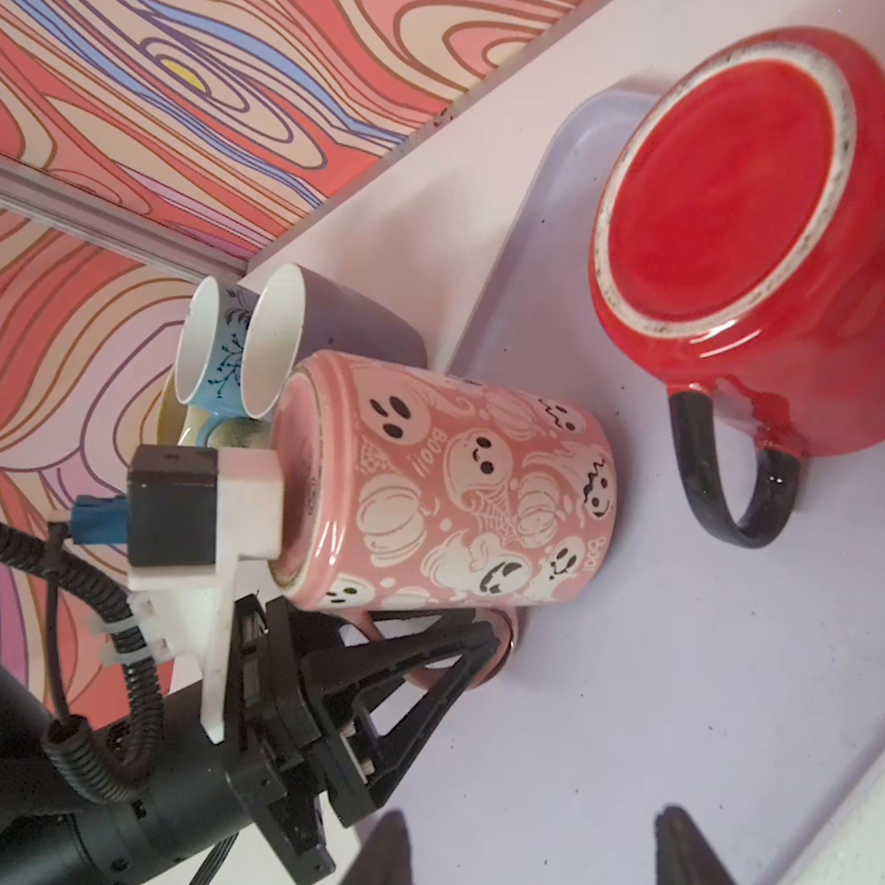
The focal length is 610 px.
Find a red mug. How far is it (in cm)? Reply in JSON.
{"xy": [789, 254], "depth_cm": 13.4}
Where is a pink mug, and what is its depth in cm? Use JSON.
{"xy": [450, 485], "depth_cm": 20.8}
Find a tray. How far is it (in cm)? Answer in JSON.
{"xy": [717, 686], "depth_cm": 21.9}
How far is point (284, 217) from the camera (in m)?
0.644
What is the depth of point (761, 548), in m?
0.216
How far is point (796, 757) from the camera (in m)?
0.196
